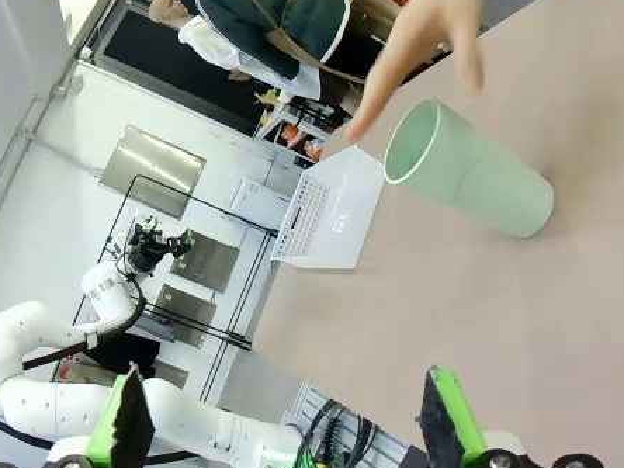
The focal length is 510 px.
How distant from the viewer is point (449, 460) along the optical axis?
119mm

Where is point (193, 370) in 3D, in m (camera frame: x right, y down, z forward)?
(-0.980, 1.143, 4.083)

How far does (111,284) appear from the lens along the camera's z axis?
3.869ft

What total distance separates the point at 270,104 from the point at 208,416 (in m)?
2.883

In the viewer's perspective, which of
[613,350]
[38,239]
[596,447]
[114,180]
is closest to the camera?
[596,447]

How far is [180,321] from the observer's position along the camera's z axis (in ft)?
13.240

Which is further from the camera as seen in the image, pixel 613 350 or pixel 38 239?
pixel 38 239

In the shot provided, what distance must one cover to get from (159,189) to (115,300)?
307.9 cm

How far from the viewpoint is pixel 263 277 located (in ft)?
14.239

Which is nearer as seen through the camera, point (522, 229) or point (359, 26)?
point (522, 229)

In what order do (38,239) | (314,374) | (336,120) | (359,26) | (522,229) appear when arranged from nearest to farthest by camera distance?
(522,229)
(314,374)
(359,26)
(336,120)
(38,239)

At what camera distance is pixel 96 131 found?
3.953 metres

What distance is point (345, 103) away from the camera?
8.800ft

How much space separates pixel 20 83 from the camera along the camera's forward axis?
3024 millimetres

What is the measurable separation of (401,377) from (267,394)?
9.364 feet

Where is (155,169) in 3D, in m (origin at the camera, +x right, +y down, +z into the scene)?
(-1.308, -0.541, 4.116)

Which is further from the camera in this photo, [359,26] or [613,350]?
[359,26]

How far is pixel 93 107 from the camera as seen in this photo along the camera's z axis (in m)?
3.964

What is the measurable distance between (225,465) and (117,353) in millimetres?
1232

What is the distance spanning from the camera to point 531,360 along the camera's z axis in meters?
0.418

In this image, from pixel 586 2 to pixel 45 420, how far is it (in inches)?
42.72

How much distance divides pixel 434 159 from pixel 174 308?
387.9cm

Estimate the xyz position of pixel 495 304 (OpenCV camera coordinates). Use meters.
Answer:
(0.188, 0.072, 0.496)
